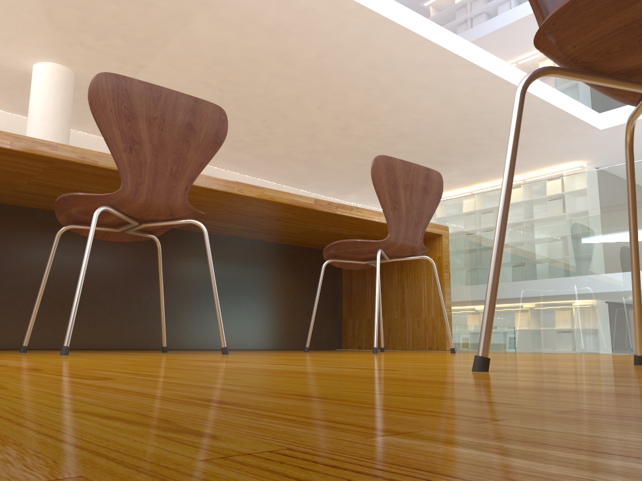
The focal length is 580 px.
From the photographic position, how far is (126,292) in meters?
2.52

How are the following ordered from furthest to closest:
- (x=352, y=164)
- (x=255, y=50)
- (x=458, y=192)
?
1. (x=458, y=192)
2. (x=352, y=164)
3. (x=255, y=50)

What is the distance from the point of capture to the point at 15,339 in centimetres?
222

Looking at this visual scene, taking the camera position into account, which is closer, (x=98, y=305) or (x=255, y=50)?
(x=98, y=305)

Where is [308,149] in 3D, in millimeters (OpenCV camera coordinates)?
(-181, -1357, 8682)

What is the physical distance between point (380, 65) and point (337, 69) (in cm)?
47

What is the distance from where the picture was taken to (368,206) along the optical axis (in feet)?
37.9

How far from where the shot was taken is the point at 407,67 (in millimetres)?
6261

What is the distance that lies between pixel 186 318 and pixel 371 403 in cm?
252

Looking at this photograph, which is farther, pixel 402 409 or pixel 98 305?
pixel 98 305

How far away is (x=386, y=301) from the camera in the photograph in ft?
10.1

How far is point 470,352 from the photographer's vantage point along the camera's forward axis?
2332 mm

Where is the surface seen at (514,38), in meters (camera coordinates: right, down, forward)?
(3.01, -3.16, 9.08)

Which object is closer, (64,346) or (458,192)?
(64,346)

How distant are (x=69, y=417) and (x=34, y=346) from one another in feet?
7.59

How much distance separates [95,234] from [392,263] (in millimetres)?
1720

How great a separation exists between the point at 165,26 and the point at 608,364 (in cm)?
559

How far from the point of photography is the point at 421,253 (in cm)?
222

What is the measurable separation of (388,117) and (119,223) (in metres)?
6.23

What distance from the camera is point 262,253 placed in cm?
301

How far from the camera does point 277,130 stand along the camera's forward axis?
26.3 ft

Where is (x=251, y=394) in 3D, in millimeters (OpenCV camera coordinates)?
(-37, 83, 312)

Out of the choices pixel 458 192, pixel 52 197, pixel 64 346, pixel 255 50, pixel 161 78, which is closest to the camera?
pixel 64 346
